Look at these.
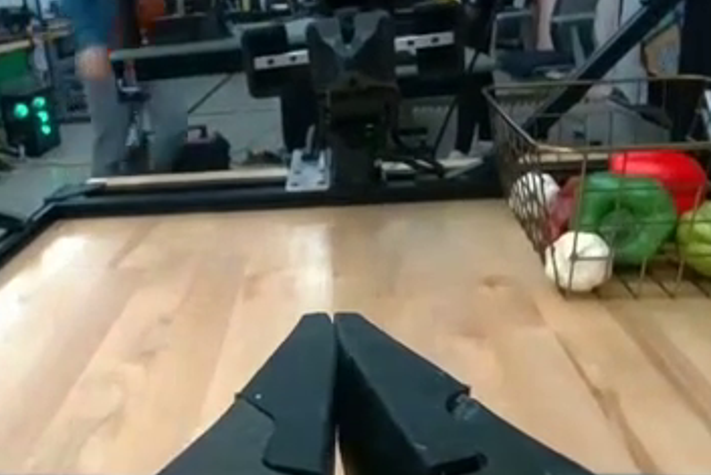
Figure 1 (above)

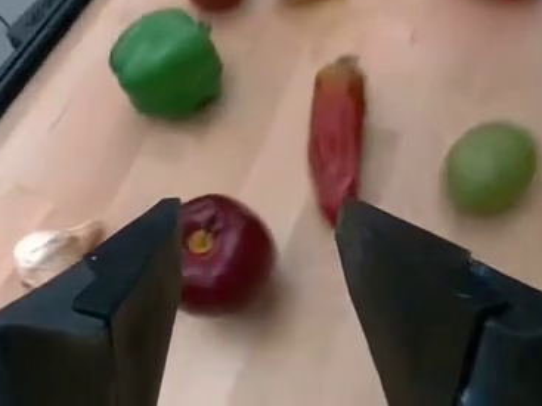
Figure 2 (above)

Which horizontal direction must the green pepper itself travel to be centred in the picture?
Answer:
right
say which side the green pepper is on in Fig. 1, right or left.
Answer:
right
